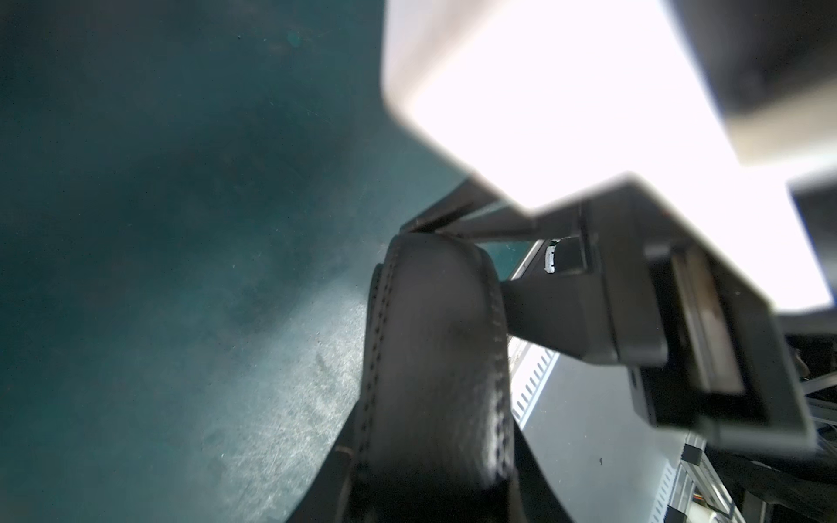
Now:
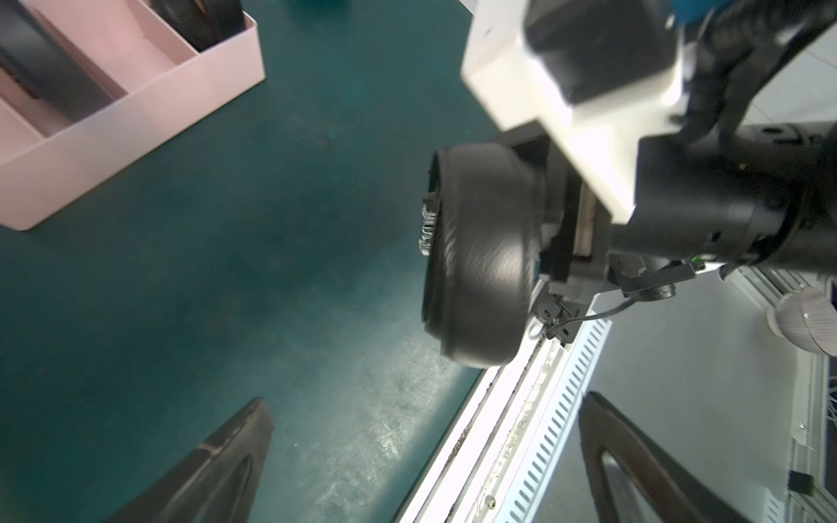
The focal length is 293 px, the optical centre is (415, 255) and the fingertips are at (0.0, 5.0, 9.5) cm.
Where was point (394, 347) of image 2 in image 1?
[355, 335]
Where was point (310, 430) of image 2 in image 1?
[242, 436]
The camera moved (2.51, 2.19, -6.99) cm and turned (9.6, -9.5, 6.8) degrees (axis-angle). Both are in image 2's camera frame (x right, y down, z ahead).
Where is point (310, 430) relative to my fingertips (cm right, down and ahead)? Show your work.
In image 1: (242, 436)
Lens distortion: small
With the camera's turn undone = (242, 436) rotated by (-9.6, 9.5, -6.8) degrees = (311, 512)
Parallax in y = 512 - 430 = 82 px
Pixels from centre = 512 - 255 = 257 px
Depth = (focal length × move down - pixels from centre × move ahead) / parallax = (293 × 2.19 - 257 × (-6.99)) / 82 = (641.67 - (-1796.43)) / 82 = 2438.1 / 82 = 29.7 cm
Right of the camera ≈ -10.7 cm
Down from the camera ≈ 16.6 cm
Offset = (right, down, depth) - fingertips = (-10.7, 16.6, 29.7) - (0.0, 5.0, 9.5) = (-10.7, 11.6, 20.2) cm
If I closed now, would that point be between the fingertips? no
